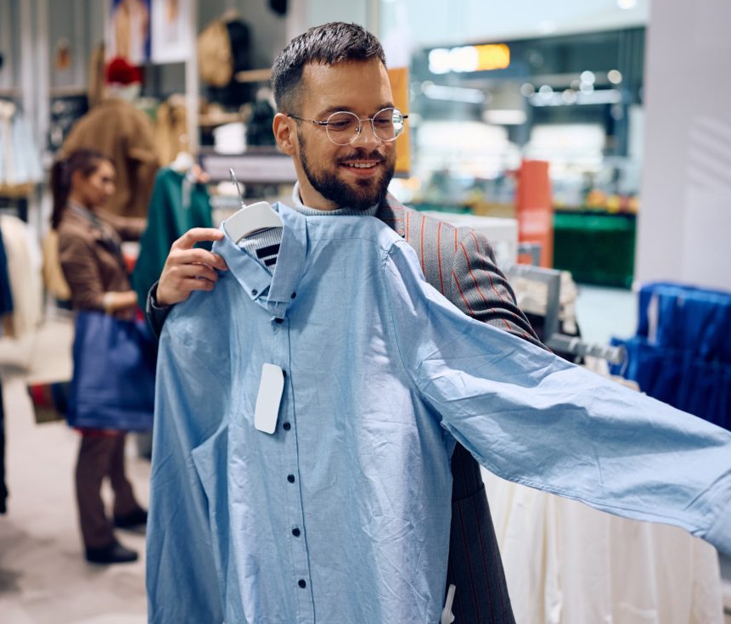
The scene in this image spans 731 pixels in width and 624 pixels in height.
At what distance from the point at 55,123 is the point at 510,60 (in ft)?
14.1

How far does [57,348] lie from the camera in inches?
272

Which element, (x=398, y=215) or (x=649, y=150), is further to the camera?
(x=649, y=150)

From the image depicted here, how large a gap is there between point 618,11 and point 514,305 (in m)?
5.85

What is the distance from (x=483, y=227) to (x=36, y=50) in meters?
7.21

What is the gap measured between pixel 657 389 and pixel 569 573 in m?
1.33

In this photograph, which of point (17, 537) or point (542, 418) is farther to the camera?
point (17, 537)

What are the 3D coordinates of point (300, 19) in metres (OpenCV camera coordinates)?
(-0.42, -1.92, 5.33)

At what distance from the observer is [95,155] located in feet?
11.3

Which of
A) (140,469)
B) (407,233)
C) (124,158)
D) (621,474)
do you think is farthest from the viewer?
(124,158)

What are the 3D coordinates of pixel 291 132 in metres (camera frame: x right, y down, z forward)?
(-0.12, -0.28, 1.27)

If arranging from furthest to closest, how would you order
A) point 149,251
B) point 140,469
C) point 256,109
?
point 256,109, point 140,469, point 149,251

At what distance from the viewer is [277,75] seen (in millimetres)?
1277

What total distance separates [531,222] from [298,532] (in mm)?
2284

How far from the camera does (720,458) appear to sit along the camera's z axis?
1.00 metres

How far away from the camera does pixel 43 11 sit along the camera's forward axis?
7.81 meters

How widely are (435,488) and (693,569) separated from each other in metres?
1.16

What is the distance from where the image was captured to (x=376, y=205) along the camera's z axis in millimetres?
1271

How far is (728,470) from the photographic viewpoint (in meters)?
0.98

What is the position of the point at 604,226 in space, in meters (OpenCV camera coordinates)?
(2.52, -0.90, 8.56)

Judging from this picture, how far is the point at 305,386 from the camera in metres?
1.28

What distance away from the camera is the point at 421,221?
129 centimetres

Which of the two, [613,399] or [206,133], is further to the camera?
[206,133]
